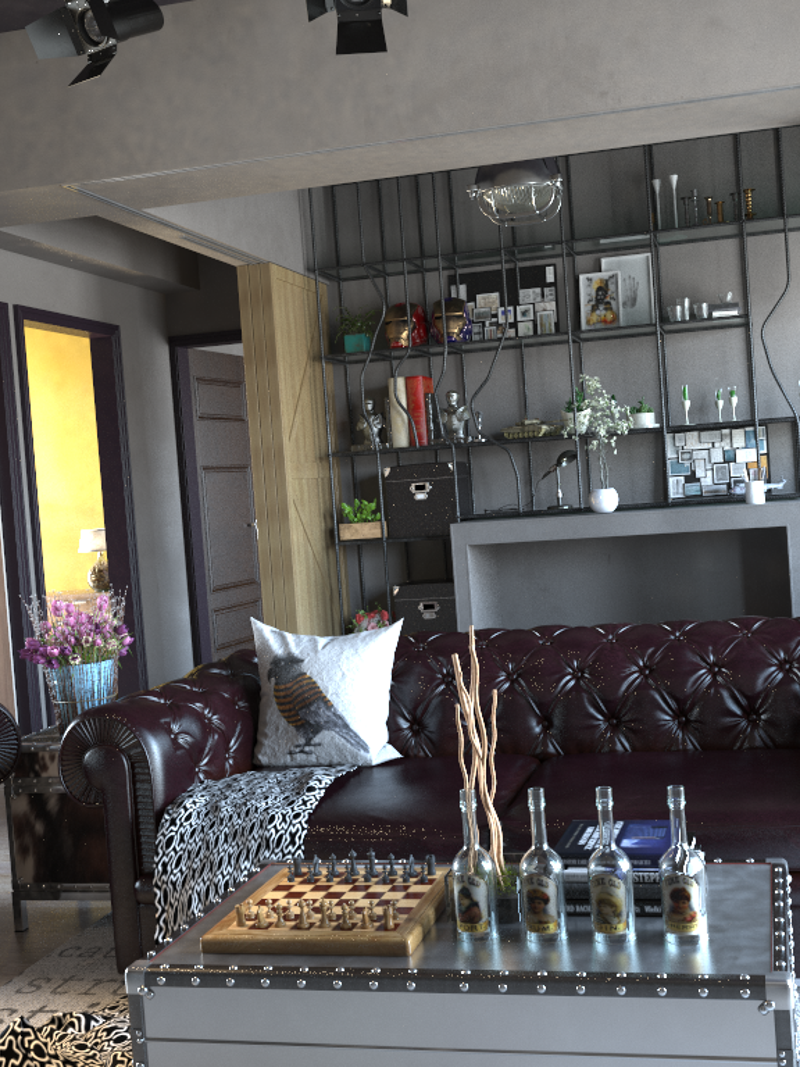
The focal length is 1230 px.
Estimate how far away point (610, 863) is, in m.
2.29
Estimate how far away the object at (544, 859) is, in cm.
235.8
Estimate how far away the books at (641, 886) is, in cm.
258.1
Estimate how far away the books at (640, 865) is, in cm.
256.9
